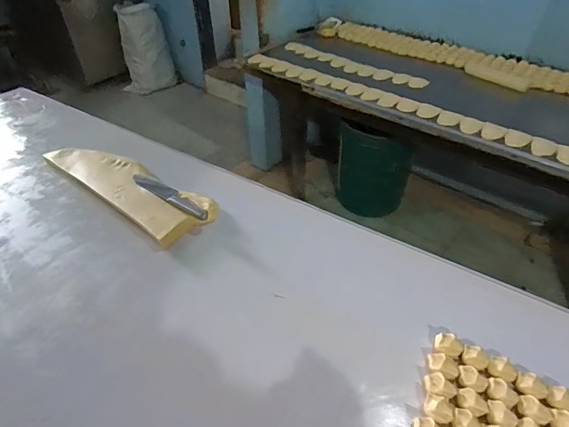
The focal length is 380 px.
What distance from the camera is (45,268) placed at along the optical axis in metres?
0.880

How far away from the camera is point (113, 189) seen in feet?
3.414

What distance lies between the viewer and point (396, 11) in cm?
214.7

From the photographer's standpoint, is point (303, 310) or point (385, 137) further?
point (385, 137)

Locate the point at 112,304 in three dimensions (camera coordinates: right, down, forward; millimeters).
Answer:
(-361, 191, 801)

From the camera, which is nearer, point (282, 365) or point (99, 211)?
point (282, 365)

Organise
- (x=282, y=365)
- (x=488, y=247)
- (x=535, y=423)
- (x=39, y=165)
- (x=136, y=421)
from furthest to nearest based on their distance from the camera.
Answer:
(x=488, y=247)
(x=39, y=165)
(x=282, y=365)
(x=136, y=421)
(x=535, y=423)

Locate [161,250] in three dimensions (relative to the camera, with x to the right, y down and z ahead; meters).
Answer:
(-0.292, 0.088, 0.907)

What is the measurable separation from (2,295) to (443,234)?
78.34 inches

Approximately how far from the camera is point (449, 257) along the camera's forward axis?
2.078 metres

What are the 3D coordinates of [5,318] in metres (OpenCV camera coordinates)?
(-0.558, 0.209, 0.764)

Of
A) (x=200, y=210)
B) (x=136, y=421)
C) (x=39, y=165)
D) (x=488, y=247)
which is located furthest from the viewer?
(x=488, y=247)

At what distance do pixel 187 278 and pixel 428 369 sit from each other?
51.7 cm

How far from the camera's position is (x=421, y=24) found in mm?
2106

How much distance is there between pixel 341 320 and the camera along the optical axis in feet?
2.969

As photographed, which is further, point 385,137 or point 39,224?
point 385,137

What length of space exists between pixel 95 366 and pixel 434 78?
6.083 ft

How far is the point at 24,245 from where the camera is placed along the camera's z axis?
937mm

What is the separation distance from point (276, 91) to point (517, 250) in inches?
59.62

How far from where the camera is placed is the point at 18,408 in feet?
2.065

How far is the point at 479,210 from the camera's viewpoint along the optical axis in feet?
6.710

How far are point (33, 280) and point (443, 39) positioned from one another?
2136 millimetres

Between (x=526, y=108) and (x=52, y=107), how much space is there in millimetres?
1975
